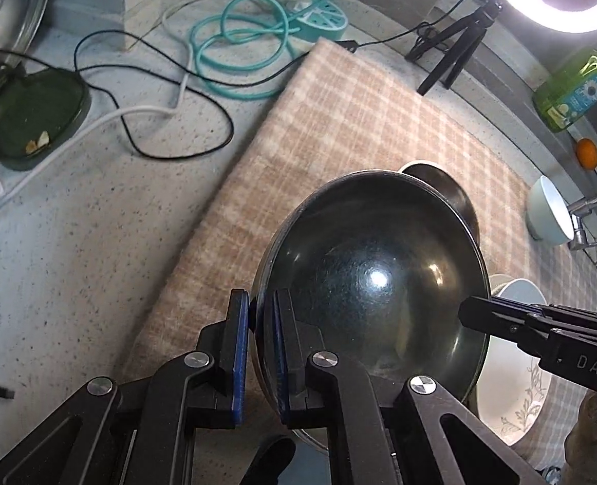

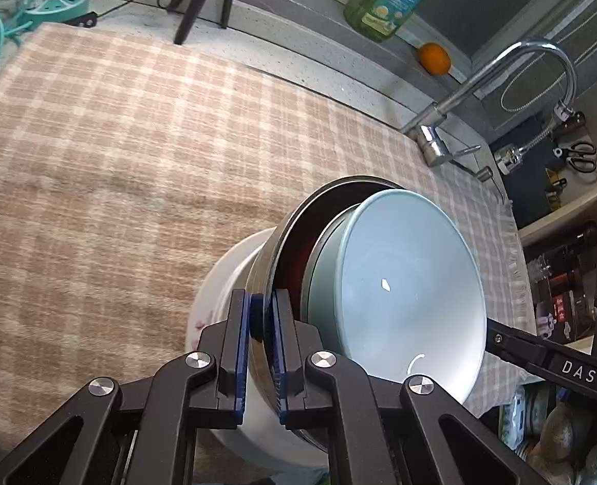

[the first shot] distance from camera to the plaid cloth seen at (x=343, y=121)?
Roughly 32.0 cm from the viewpoint.

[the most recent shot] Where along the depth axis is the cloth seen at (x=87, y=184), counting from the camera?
The camera is 20.5 cm from the cloth seen at (x=87, y=184).

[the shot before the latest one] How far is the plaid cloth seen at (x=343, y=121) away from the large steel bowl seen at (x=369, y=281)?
roughly 21.2 cm

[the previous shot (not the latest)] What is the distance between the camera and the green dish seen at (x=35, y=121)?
Roughly 22.2 cm from the viewpoint.

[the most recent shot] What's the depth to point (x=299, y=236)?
It's about 13.0 cm away.

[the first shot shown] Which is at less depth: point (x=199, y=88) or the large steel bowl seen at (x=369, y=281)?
The large steel bowl seen at (x=369, y=281) is closer.

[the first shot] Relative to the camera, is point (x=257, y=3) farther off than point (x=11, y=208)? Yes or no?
yes

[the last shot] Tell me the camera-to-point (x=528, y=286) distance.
It's about 56.4 cm away.

